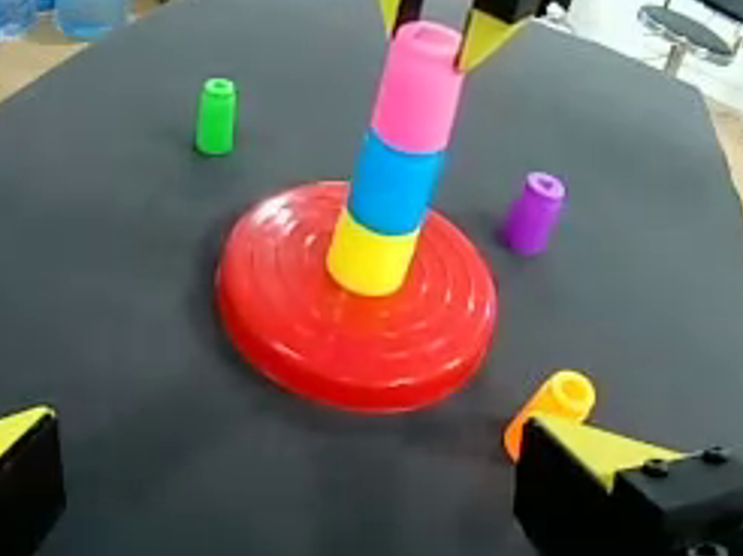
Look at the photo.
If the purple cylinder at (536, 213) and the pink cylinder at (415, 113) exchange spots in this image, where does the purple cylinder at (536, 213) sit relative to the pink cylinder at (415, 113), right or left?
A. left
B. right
A. left
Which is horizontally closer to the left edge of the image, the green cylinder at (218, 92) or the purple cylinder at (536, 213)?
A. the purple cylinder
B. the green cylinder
B. the green cylinder
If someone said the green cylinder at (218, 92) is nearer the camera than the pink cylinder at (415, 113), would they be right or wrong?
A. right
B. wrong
B. wrong
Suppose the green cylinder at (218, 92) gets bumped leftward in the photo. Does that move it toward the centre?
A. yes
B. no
B. no
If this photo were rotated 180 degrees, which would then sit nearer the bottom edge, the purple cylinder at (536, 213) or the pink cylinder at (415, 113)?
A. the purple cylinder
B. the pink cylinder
B. the pink cylinder
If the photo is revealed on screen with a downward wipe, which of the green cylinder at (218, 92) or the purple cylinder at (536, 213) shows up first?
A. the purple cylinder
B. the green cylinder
B. the green cylinder
